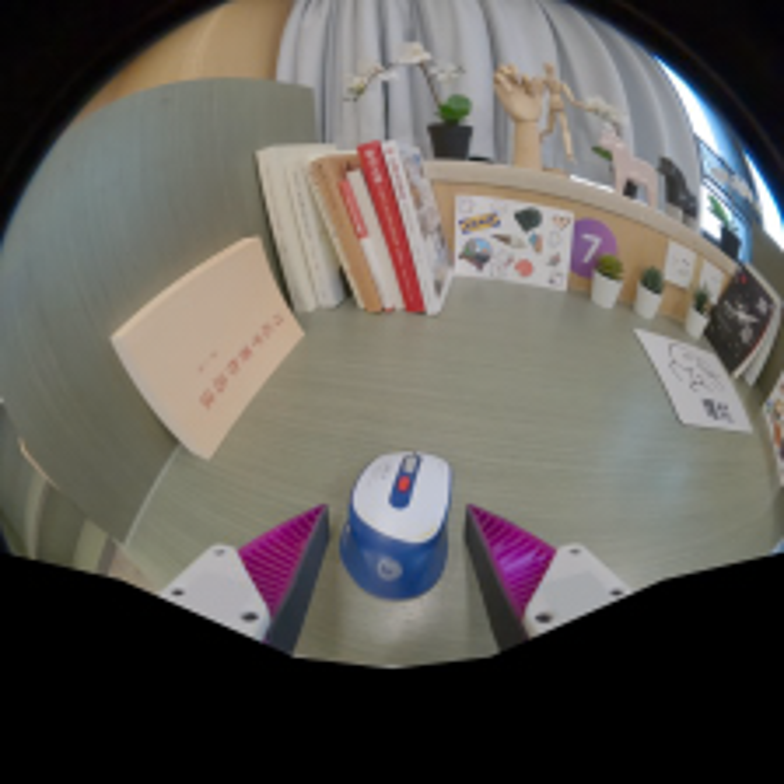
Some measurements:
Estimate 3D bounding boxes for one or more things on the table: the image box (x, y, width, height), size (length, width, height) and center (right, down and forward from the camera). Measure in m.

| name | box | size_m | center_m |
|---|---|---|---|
| blue and white mouse | [340, 452, 112, 146] | [0.098, 0.064, 0.043] | [0.006, 0.085, 0.185] |

